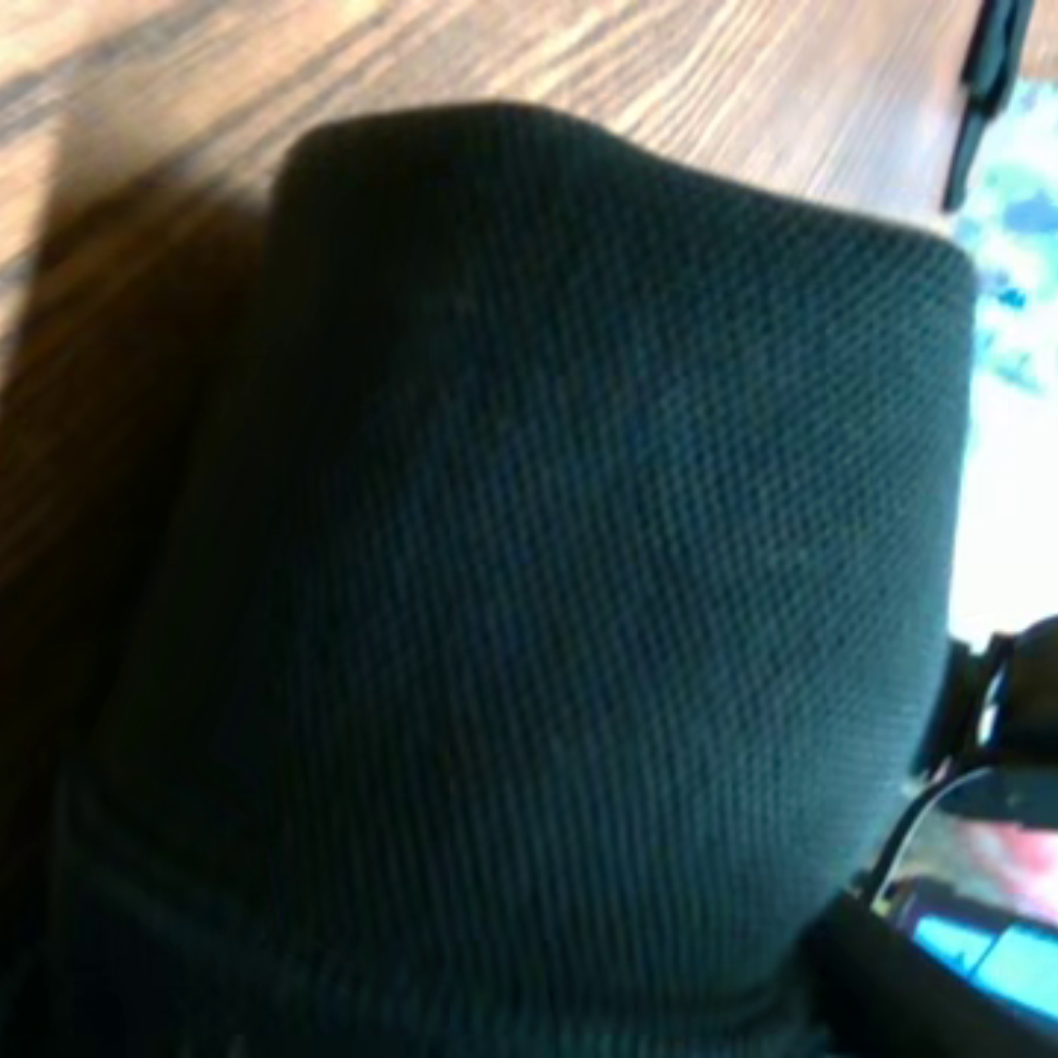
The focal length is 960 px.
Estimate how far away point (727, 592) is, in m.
0.064
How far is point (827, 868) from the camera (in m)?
0.068
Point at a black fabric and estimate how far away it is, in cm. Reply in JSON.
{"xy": [486, 783], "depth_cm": 6.1}
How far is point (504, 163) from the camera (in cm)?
6.5
